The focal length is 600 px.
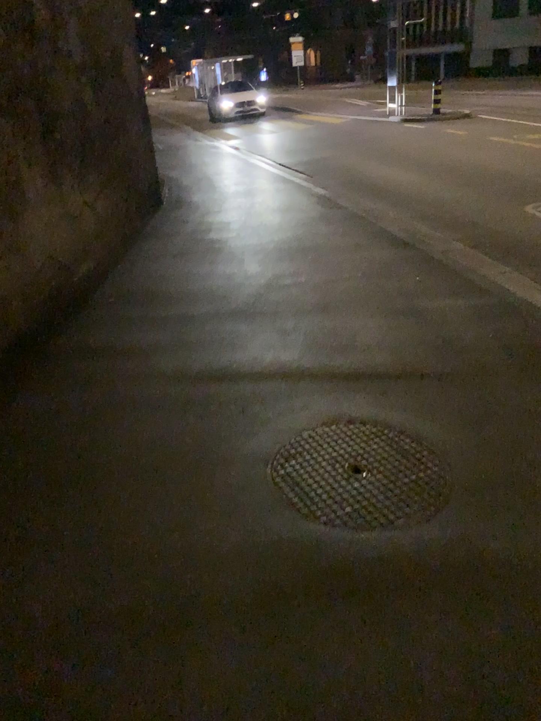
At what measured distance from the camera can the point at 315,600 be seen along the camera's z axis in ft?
5.88

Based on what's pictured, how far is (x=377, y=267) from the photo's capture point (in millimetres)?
4805

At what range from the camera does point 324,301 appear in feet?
13.6

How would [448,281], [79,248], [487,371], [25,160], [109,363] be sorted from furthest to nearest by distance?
[79,248] → [448,281] → [25,160] → [109,363] → [487,371]

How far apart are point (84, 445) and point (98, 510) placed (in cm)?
48

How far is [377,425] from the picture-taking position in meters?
2.69

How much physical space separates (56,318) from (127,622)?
2.82 m

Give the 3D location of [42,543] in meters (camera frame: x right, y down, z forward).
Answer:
(-0.80, 0.67, 2.10)

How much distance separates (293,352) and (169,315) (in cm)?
106

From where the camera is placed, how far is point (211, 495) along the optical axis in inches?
90.0

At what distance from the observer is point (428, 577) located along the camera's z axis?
1.85 m

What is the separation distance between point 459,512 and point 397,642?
2.02 feet

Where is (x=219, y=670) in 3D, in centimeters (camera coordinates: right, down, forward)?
(-13, 85, 160)

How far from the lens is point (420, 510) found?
214cm

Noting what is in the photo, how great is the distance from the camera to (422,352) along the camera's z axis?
3.34 metres

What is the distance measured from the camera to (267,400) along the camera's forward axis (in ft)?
9.61

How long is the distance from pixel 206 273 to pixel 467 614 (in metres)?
3.60

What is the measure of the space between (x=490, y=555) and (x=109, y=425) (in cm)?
172

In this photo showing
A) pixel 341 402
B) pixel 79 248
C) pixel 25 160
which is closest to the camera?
pixel 341 402

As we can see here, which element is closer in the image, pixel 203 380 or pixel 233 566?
pixel 233 566

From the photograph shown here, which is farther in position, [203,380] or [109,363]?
[109,363]

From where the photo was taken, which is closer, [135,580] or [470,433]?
[135,580]

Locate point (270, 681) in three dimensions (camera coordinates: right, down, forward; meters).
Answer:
(0.00, 0.86, 1.56)
